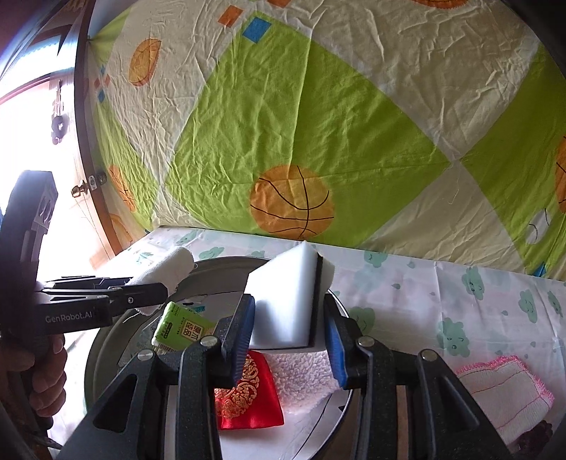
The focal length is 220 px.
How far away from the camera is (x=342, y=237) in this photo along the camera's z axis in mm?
364

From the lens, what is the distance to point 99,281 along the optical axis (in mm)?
145

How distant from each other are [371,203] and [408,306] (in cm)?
15.5

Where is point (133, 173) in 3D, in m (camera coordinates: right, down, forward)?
(-0.415, -0.191, 0.466)

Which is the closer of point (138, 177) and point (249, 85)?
point (249, 85)

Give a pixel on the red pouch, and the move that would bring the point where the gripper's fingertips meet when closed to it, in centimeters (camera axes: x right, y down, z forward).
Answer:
(251, 396), offset (-2.7, 8.0, 0.6)

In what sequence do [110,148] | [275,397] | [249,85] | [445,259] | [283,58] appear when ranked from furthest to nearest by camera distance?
[110,148] → [445,259] → [249,85] → [283,58] → [275,397]

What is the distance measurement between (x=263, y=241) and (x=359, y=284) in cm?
20.5

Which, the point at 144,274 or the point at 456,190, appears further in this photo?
the point at 456,190

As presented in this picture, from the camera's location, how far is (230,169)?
0.35 meters

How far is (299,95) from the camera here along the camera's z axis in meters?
0.24

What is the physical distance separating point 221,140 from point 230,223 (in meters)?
0.17

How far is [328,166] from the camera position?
28.4 centimetres

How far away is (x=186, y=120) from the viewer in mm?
322

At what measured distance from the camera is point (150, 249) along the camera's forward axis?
1.535ft

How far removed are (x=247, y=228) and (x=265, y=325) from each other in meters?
0.33

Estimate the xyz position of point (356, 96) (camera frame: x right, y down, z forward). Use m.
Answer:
(0.088, -0.182, 0.214)

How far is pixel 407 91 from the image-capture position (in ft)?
0.60

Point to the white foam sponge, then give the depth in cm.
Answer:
[287, 300], 10.2 cm
